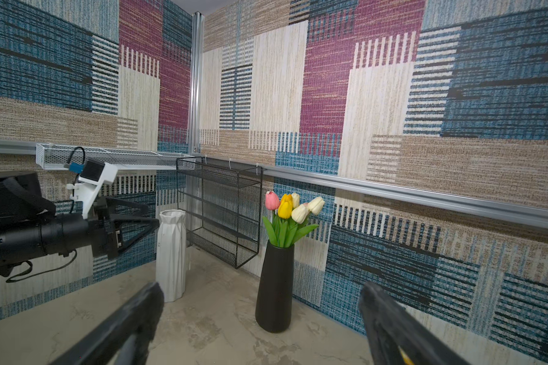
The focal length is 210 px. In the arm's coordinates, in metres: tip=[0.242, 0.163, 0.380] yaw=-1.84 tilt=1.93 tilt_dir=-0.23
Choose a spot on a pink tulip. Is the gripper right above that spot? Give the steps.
Pink tulip: at (271, 200)
Going straight down, the gripper lands: below the picture
Error right in the picture ~ 0.035 m
Error up in the picture ~ 0.422 m
Picture right, in the arm's axes = (cos(yaw), sin(yaw)) = (cos(-1.84), sin(-1.84)) = (-0.266, -0.964)
Picture up, in the arm's axes = (-sin(yaw), cos(yaw)) = (0.964, -0.266)
Move = error right * picture right + error up * picture up = 0.035 * (-0.266, -0.964) + 0.422 * (0.964, -0.266) = (0.397, -0.146) m
New position = tip + move = (0.242, 0.163) + (0.397, -0.146) = (0.639, 0.017) m
Length of the move = sqrt(0.397**2 + (-0.146)**2) = 0.423 m
Lined up (within 0.02 m)? 0.423 >= 0.02, so no
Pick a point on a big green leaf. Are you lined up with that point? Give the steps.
Big green leaf: at (265, 219)
Going straight down, the gripper lands: below the picture
Error right in the picture ~ 0.024 m
Error up in the picture ~ 0.423 m
Picture right, in the arm's axes = (cos(yaw), sin(yaw)) = (cos(-1.84), sin(-1.84)) = (-0.266, -0.964)
Picture up, in the arm's axes = (-sin(yaw), cos(yaw)) = (0.964, -0.266)
Move = error right * picture right + error up * picture up = 0.024 * (-0.266, -0.964) + 0.423 * (0.964, -0.266) = (0.401, -0.136) m
New position = tip + move = (0.242, 0.163) + (0.401, -0.136) = (0.643, 0.027) m
Length of the move = sqrt(0.401**2 + (-0.136)**2) = 0.423 m
Lined up (within 0.02 m)? 0.423 >= 0.02, so no
